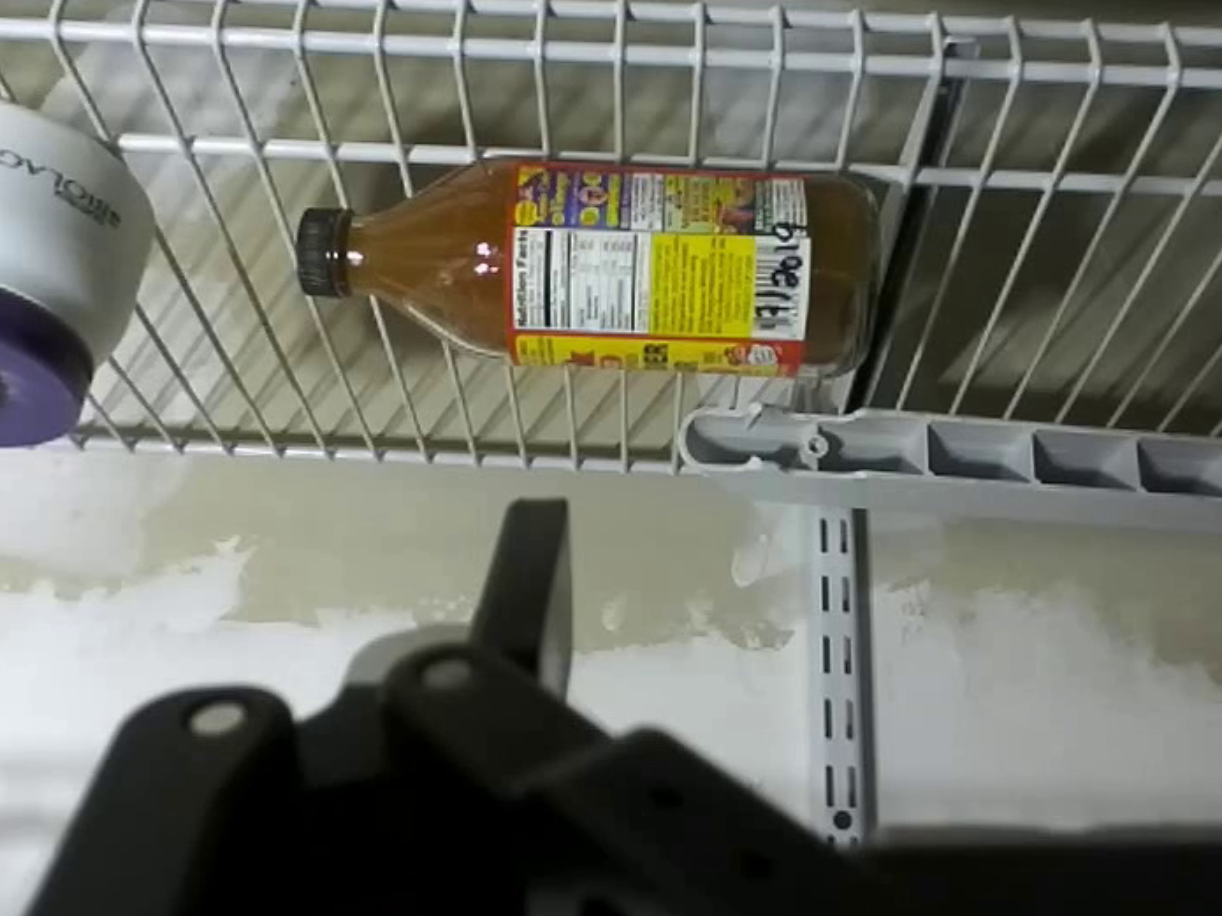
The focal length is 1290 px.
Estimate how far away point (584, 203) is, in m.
0.412
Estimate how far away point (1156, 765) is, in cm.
61.0
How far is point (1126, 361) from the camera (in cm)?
57.5
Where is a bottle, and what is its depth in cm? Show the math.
Position in the image: (565, 262)
Edge pixels: (298, 248), (872, 281)
Size in the image = √((872 − 298)² + (281 − 248)²) = 575 px
True size ≈ 18.9 cm
Depth = focal length × true size ÷ size in the image = 1290 × 18.9 ÷ 575 = 42.4 cm
